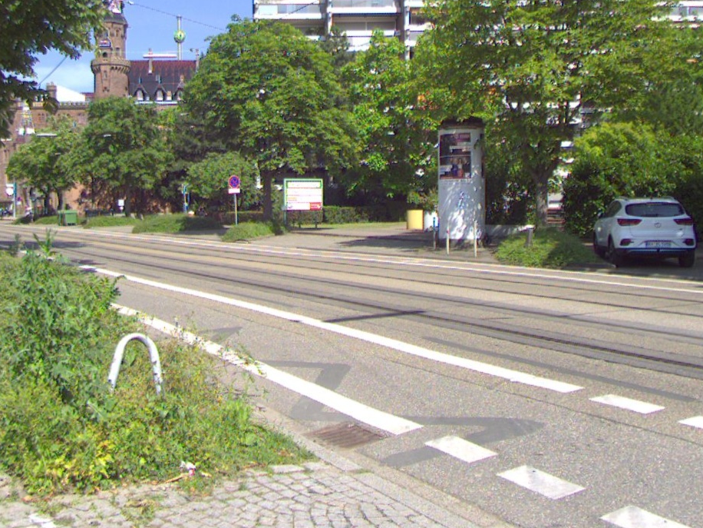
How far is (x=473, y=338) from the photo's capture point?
8608 millimetres

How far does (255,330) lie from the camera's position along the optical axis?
9242 mm

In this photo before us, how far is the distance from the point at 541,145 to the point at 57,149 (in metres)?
57.9

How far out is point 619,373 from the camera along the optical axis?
7001mm

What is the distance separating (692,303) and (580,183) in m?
17.2

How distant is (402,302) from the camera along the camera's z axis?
11256mm

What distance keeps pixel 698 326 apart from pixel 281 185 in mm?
40506

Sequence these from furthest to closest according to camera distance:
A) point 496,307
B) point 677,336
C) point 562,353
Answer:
point 496,307 > point 677,336 > point 562,353

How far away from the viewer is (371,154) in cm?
4711

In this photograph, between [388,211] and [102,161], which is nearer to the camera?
[388,211]

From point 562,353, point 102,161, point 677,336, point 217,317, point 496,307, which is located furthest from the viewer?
point 102,161

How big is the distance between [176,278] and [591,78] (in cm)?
1432

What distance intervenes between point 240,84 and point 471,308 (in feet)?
94.0

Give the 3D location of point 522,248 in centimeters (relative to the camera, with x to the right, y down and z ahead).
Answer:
(446, -42, 2083)

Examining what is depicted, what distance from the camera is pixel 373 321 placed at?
31.2ft

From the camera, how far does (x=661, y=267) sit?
58.6 feet

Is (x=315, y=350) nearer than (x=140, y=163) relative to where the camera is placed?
Yes

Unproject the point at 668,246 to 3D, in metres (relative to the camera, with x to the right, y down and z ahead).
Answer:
(7.24, -0.43, 18.57)

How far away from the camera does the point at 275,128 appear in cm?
3700

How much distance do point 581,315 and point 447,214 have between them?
15811 mm

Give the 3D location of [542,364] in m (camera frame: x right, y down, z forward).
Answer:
(1.74, 0.89, 7.35)

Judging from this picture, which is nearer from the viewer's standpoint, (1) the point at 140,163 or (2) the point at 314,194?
(2) the point at 314,194

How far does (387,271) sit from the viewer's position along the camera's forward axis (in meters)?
16.4
